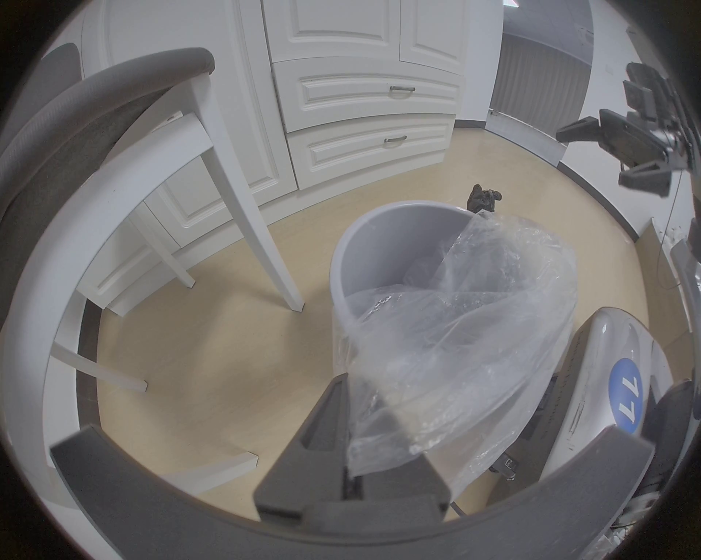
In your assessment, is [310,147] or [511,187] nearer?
[310,147]

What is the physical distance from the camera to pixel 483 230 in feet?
0.606

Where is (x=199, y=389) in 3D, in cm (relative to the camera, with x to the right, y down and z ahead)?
(-33.6, 24.3, 31.4)

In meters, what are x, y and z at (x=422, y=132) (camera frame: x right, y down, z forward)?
(0.296, -0.605, 0.618)

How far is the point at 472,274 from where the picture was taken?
182 mm

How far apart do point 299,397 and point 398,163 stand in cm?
85.7

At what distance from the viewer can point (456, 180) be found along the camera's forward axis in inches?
28.72

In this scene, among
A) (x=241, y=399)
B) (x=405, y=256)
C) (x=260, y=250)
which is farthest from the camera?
(x=241, y=399)

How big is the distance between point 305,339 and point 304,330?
19 millimetres

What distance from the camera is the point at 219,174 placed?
0.499 feet

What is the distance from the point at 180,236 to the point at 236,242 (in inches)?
7.02

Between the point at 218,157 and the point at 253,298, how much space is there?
14.19 inches

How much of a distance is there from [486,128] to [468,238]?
8.691ft

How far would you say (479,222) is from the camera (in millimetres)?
188

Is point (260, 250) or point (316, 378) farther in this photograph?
point (316, 378)

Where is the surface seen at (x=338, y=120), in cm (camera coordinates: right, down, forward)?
(-3.4, -45.0, 43.4)

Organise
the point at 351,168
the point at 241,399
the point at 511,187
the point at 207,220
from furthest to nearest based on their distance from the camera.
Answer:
the point at 511,187 > the point at 351,168 > the point at 207,220 > the point at 241,399

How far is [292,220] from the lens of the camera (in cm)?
59.5

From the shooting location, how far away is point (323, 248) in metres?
0.519

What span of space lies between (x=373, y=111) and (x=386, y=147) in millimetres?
161

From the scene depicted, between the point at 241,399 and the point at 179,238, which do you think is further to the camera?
the point at 179,238

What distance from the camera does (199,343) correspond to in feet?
1.225

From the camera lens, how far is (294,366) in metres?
0.350
